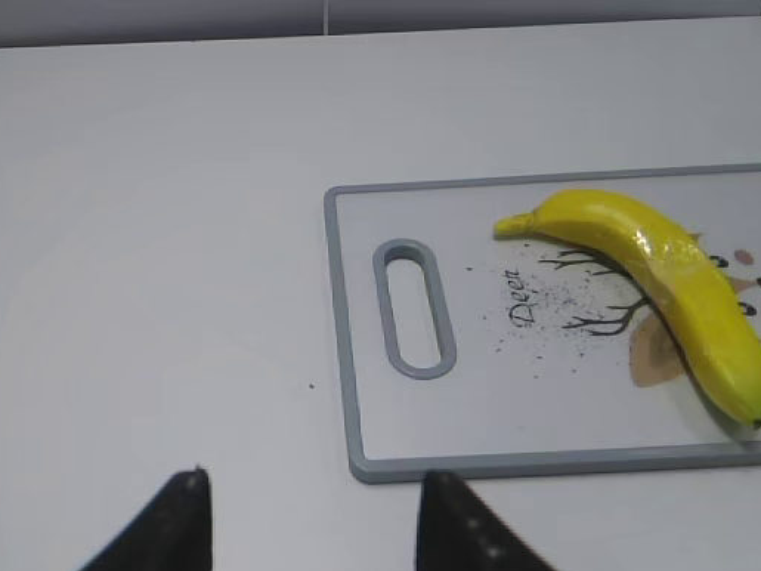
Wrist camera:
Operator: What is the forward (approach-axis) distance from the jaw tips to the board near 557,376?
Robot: 26.9 cm
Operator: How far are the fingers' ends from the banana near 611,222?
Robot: 38.2 cm
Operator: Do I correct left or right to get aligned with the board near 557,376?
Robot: right
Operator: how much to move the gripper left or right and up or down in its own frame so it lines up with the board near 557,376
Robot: 13.8 cm to the right, then 9.1 cm down
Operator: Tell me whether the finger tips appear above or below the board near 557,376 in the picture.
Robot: below
